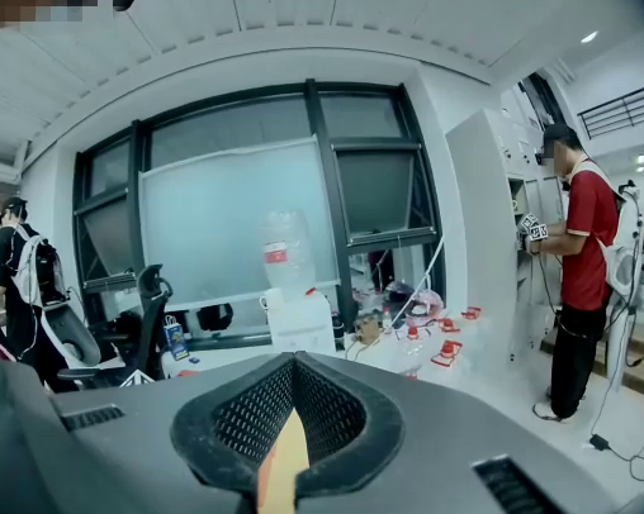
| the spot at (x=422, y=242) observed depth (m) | 1.56 |
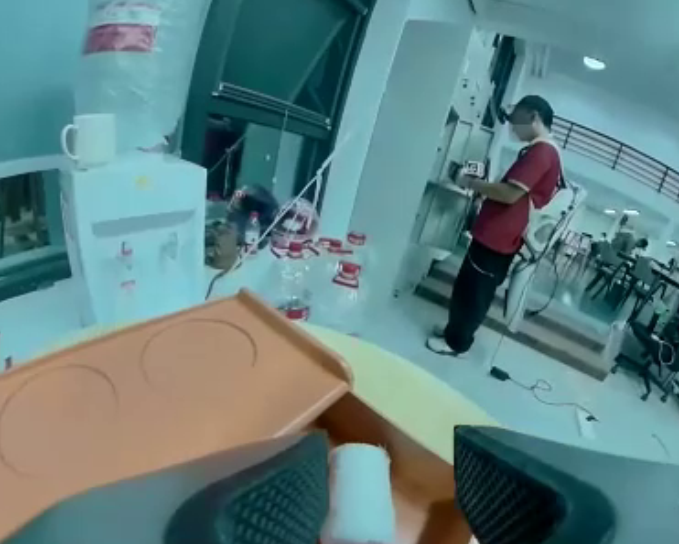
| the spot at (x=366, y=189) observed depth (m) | 1.68 |
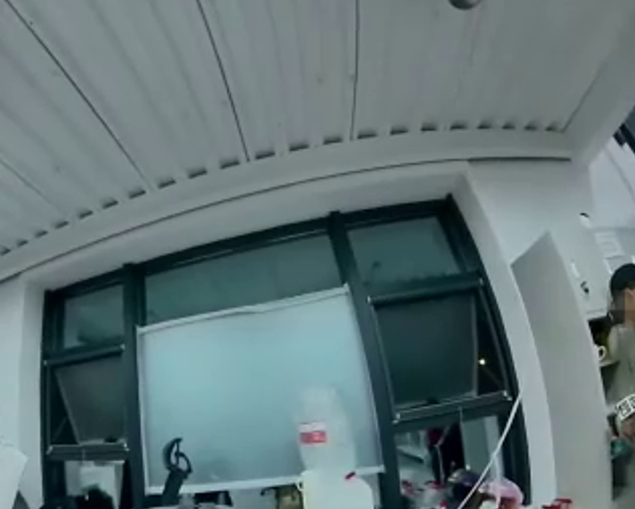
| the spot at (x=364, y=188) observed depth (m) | 2.24 |
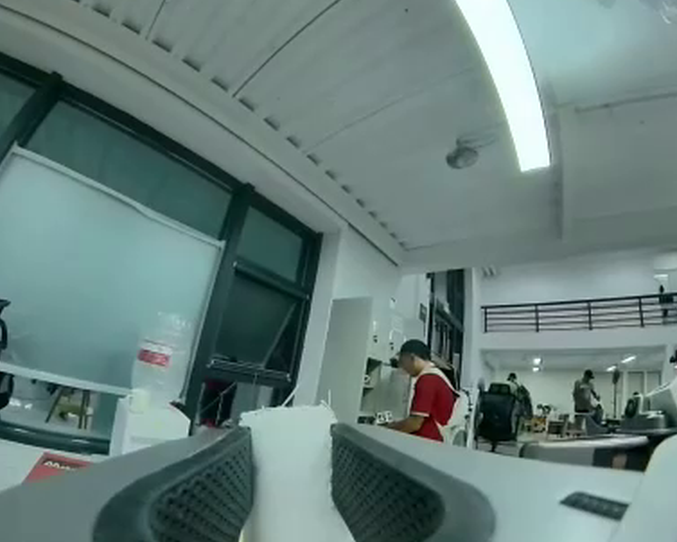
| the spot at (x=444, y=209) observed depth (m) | 2.67 |
